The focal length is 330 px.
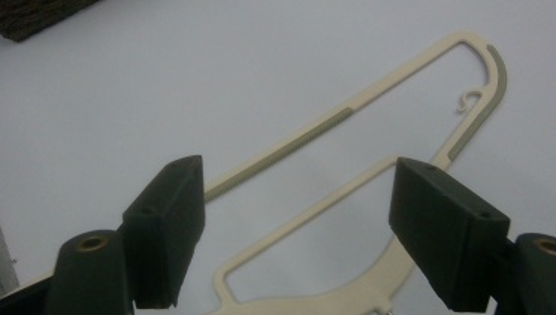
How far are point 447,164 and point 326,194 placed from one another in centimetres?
8.8

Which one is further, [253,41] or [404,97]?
[253,41]

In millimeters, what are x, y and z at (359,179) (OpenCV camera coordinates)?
(57, 16, 229)

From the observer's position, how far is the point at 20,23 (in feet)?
1.023

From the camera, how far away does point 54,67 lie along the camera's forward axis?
0.303 meters

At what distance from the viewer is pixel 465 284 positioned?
7.2cm

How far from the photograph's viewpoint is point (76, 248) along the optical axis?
0.209ft

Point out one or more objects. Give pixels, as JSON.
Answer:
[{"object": "hanger", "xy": [289, 151]}]

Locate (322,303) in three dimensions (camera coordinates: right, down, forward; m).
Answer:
(0.026, 0.086, 0.192)

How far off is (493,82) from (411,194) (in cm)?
22.6

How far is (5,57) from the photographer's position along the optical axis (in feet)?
1.032

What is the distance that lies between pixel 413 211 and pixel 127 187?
210 mm

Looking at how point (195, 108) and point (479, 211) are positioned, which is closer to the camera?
point (479, 211)

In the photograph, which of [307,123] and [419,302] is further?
[307,123]

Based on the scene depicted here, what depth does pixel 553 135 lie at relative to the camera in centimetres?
23.6

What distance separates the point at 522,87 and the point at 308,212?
0.650 feet

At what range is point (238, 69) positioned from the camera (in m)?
0.286

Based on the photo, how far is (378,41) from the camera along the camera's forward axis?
0.292 m
